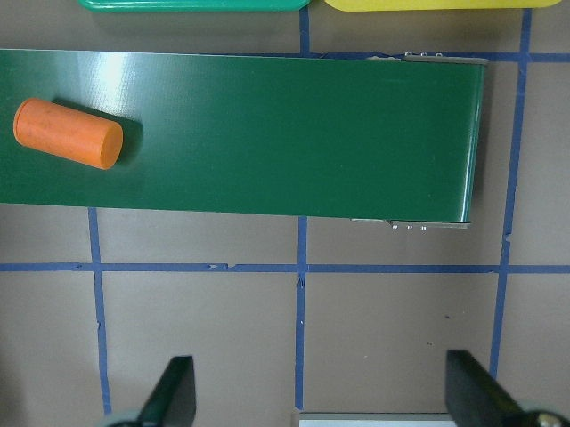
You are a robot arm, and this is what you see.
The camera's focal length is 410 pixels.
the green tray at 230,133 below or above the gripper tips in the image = above
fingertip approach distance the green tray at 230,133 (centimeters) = 25.1
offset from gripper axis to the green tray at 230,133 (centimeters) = left 6.7, then up 10.7
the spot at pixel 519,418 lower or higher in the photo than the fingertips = lower
